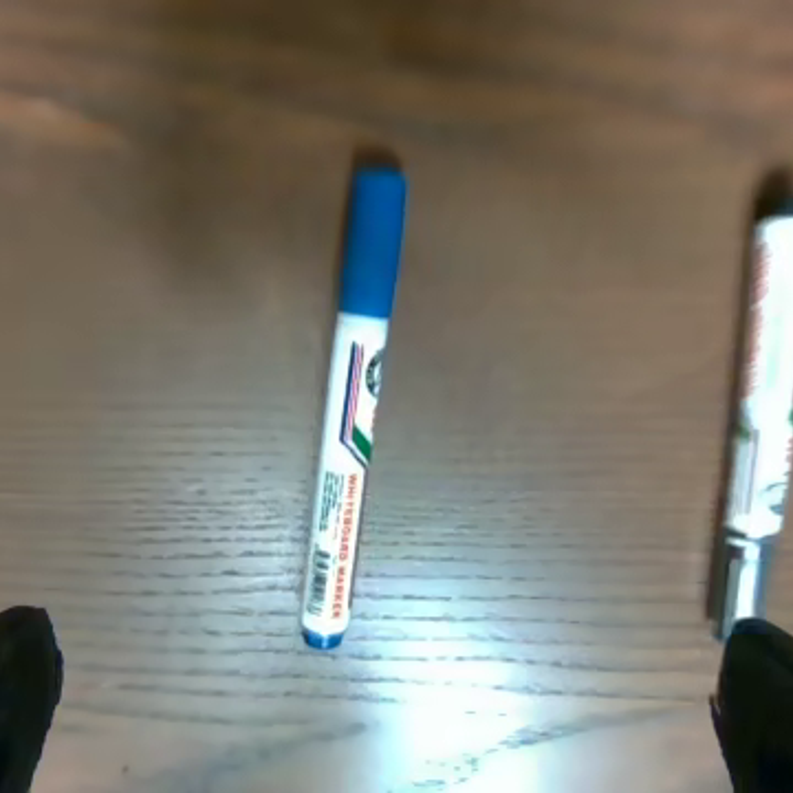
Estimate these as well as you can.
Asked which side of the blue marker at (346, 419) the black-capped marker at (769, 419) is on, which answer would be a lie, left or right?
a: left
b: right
a: left
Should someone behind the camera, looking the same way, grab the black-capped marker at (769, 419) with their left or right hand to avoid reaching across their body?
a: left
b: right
b: right
